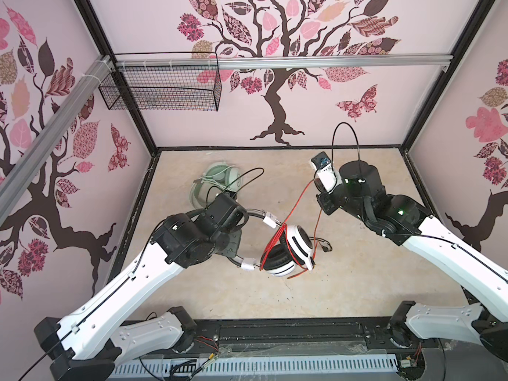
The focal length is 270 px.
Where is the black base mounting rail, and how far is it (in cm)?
(243, 337), 76.9 cm
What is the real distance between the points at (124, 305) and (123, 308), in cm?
0.6
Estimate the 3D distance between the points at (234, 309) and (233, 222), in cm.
43.2
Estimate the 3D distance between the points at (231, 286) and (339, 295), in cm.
34.2
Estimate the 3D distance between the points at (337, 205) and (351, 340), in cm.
43.6
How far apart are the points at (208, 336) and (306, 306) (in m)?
0.296
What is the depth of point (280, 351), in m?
0.743
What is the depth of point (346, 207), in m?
0.567
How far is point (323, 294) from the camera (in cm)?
84.4
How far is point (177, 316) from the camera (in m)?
0.656
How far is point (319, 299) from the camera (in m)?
0.828
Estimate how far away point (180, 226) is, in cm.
45.3
